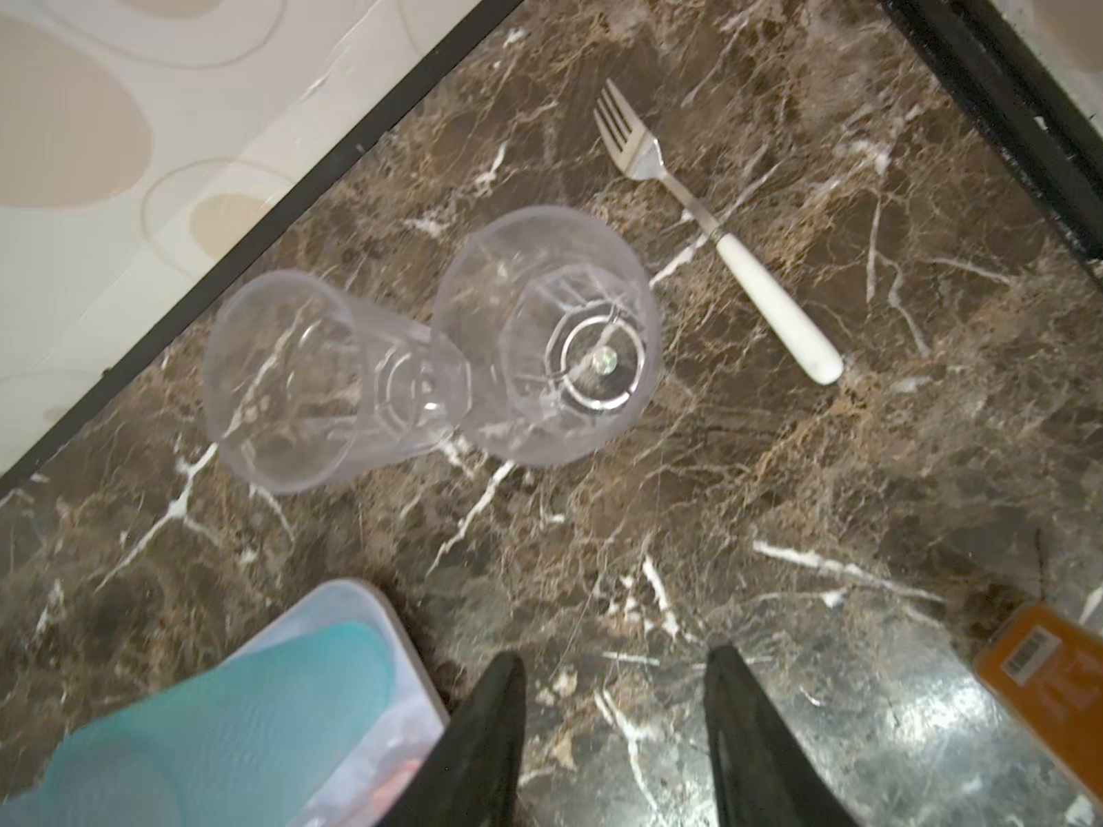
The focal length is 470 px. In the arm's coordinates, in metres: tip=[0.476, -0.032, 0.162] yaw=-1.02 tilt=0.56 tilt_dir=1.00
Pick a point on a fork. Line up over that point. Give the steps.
Fork: pixel (715, 230)
Where the gripper would land: (688, 525)
Offset right in the picture ≈ 0.016 m
Offset up in the picture ≈ 0.138 m
Picture right, in the arm's axes = (cos(yaw), sin(yaw)) = (cos(-1.02), sin(-1.02)) = (0.523, -0.852)
Picture up, in the arm's axes = (-sin(yaw), cos(yaw)) = (0.852, 0.523)
Move = offset right * picture right + offset up * picture up = 0.016 * (0.523, -0.852) + 0.138 * (0.852, 0.523) = (0.126, 0.059) m
Goal = tip + move = (0.476, -0.032) + (0.126, 0.059) = (0.602, 0.027) m
Length of the move = sqrt(0.126^2 + 0.059^2) = 0.139 m
Already lined up (within 0.02 m)? 0.139 >= 0.02, so no
